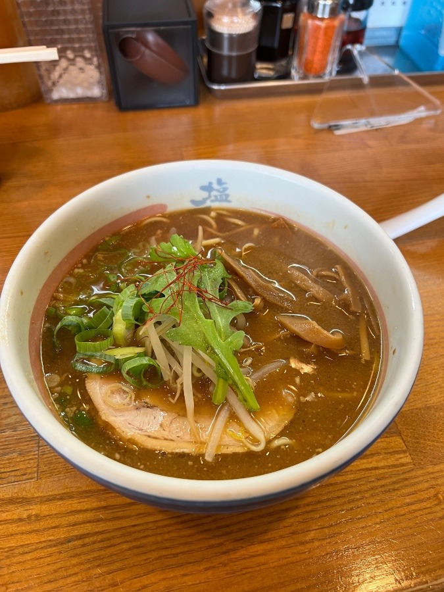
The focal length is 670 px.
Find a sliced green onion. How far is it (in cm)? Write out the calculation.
Position in the image: (92, 367)
Edge pixels: (71, 362), (115, 364)
Size in pixels = √((115 - 71)² + (364 - 362)²) = 44 px
Actual size ≈ 2.3 cm
Distance = focal length · actual size / size in pixels = 670 · 2.3 / 44 = 35.0 cm
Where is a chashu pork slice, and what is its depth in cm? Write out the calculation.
Position in the image: (172, 421)
Edge pixels: (95, 406), (277, 433)
Size in pixels = √((277 - 95)² + (433 - 406)²) = 184 px
Actual size ≈ 9.1 cm
Distance = focal length · actual size / size in pixels = 670 · 9.1 / 184 = 33.1 cm
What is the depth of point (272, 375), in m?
0.35
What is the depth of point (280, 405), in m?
0.34
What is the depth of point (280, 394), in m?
0.34
